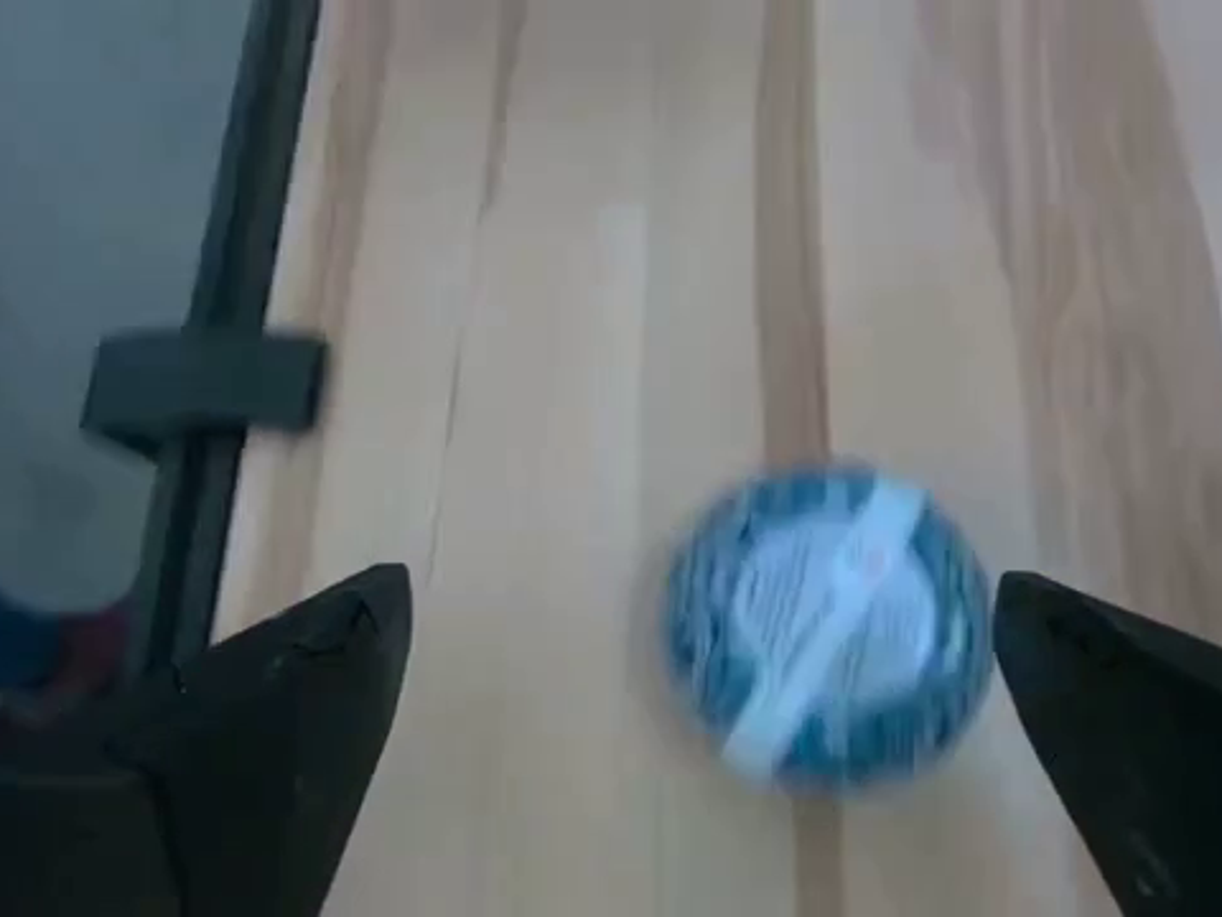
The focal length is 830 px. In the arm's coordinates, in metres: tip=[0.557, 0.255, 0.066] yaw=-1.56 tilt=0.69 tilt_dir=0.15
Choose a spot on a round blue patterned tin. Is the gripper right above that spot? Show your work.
Round blue patterned tin: at (874, 594)
Where the gripper would land: (717, 655)
Offset right in the image ~ 0.029 m
Offset up in the image ~ 0.009 m
Image right, in the arm's axes = (cos(yaw), sin(yaw)) = (cos(-1.56), sin(-1.56)) = (0.011, -1.000)
Image up, in the arm's axes = (-sin(yaw), cos(yaw)) = (1.000, 0.011)
Move = offset right * image right + offset up * image up = 0.029 * (0.011, -1.000) + 0.009 * (1.000, 0.011) = (0.009, -0.029) m
Target = tip + move = (0.557, 0.255) + (0.009, -0.029) = (0.566, 0.226) m
Distance to move = sqrt(0.009**2 + (-0.029)**2) = 0.030 m
Lined up (within 0.02 m)? 0.030 >= 0.02, so no
